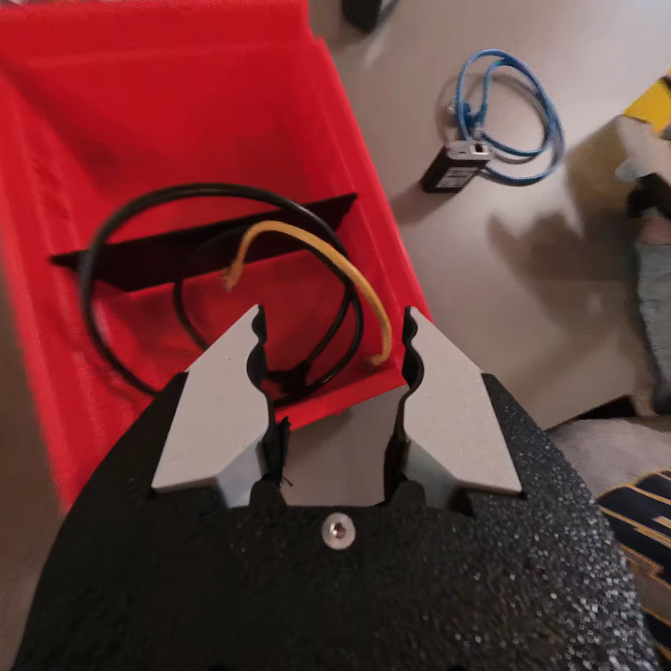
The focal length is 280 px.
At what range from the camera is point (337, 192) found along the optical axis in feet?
0.779

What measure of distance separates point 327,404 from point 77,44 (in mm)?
290

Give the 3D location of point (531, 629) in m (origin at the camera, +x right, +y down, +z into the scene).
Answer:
(0.028, 0.041, 0.040)

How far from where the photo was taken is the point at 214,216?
268 mm

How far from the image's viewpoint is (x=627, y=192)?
1.243 ft

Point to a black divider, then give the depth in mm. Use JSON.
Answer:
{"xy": [203, 239], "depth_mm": 201}

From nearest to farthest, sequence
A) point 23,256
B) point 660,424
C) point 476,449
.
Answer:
point 476,449, point 23,256, point 660,424

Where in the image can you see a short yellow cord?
(348,268)

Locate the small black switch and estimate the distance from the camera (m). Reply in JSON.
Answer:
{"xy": [454, 170], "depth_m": 0.287}

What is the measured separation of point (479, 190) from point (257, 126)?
257 mm

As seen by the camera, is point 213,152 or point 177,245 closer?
point 177,245

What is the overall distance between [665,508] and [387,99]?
459 mm

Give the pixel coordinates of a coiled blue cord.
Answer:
(537,120)

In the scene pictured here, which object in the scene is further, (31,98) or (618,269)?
(618,269)

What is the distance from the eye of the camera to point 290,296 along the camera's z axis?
10.63 inches

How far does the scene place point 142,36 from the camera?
19.0 centimetres

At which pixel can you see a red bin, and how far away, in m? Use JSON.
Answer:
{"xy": [181, 145], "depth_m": 0.265}

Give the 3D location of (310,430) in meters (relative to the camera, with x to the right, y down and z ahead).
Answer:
(-0.022, 0.086, 0.257)

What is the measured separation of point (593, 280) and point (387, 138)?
30.3 cm

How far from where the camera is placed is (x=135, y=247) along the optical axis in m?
0.181

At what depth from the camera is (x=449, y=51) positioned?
0.357m

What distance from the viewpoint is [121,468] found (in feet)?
0.206

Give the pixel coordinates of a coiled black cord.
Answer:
[86,288]
